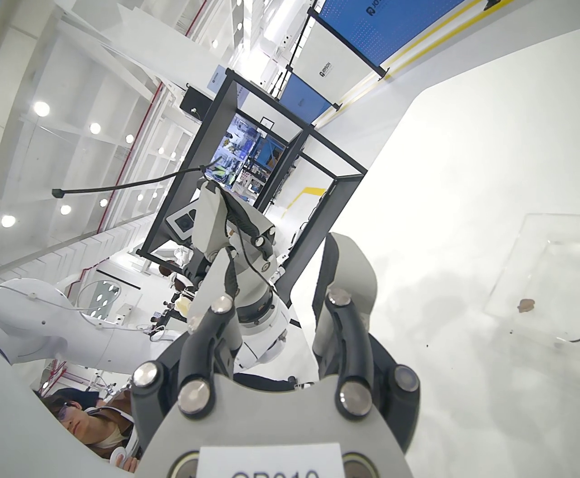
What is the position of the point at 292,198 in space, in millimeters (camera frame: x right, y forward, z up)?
(114, 3550, 588)

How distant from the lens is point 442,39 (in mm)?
1873

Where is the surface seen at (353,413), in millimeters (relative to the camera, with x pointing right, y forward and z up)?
(17, 54, -45)

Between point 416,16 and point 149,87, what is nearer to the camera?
point 416,16

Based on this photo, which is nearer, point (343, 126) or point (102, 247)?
point (343, 126)

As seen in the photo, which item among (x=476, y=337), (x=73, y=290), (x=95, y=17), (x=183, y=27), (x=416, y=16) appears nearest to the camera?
(x=476, y=337)

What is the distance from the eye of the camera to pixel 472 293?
21.4 centimetres

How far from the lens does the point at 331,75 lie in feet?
11.332

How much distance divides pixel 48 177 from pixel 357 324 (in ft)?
14.496

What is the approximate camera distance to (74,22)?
2.049 m

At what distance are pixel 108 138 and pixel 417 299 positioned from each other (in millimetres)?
4918

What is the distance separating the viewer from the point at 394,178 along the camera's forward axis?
427 mm

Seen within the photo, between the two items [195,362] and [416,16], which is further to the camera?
[416,16]

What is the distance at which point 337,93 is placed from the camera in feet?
12.435

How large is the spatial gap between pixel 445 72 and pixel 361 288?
2340mm

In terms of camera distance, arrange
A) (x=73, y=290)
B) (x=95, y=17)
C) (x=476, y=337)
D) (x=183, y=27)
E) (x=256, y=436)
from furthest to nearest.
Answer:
(x=73, y=290)
(x=183, y=27)
(x=95, y=17)
(x=476, y=337)
(x=256, y=436)

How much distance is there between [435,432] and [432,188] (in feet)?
0.997

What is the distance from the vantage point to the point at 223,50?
4616 millimetres

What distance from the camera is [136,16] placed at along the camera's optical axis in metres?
2.423

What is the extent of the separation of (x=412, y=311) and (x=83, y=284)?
6.028 m

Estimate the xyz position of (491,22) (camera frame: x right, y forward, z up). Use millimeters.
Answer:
(1547, 1361, 1595)

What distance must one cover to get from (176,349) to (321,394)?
0.051 meters

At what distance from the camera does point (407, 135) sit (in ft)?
1.512
